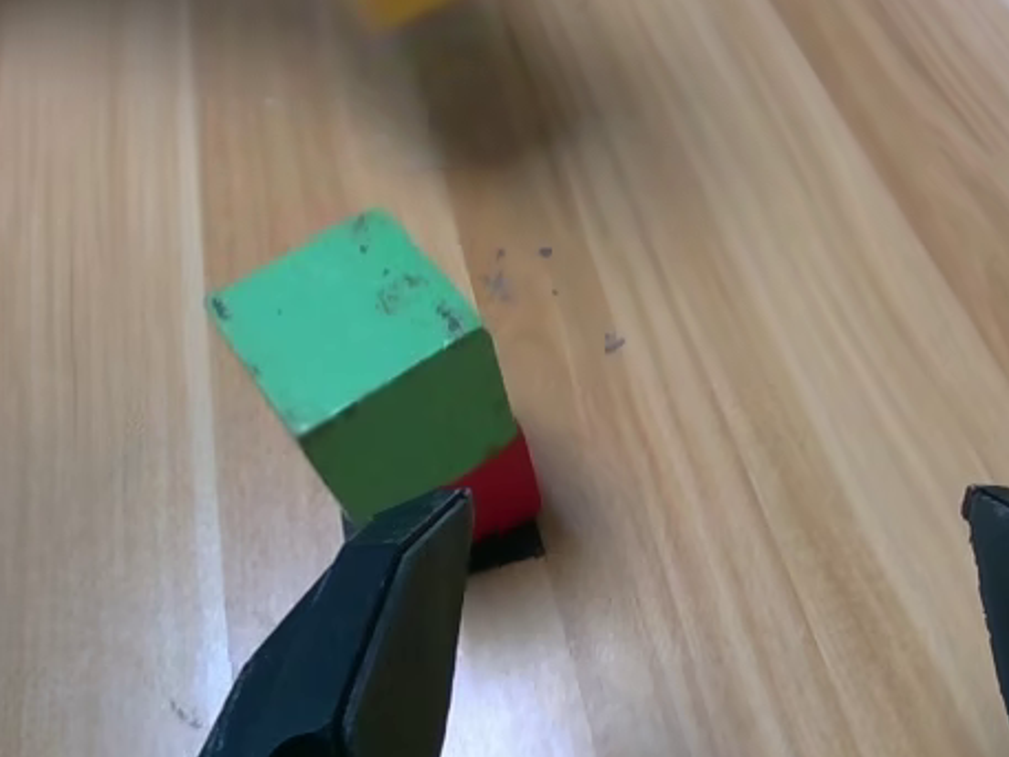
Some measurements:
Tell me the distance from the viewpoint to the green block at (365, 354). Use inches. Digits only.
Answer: 6.1
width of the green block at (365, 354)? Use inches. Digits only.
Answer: 1.5
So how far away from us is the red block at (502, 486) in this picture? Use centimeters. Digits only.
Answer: 20.2
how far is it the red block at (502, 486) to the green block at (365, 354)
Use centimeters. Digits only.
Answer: 5.5
